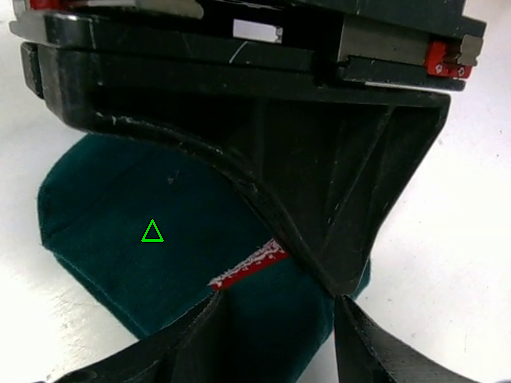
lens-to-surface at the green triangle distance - 16 cm
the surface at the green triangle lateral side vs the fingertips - left
